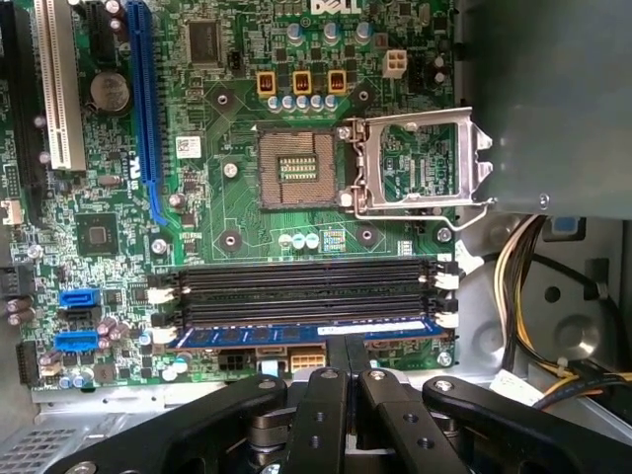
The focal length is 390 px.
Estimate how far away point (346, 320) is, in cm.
21.4
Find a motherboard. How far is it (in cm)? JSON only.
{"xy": [228, 207], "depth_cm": 21.3}
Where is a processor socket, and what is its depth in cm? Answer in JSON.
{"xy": [297, 168], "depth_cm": 21.1}
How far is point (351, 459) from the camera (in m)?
0.08
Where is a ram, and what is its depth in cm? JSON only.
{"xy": [307, 335], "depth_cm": 19.6}
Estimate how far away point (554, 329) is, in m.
0.24
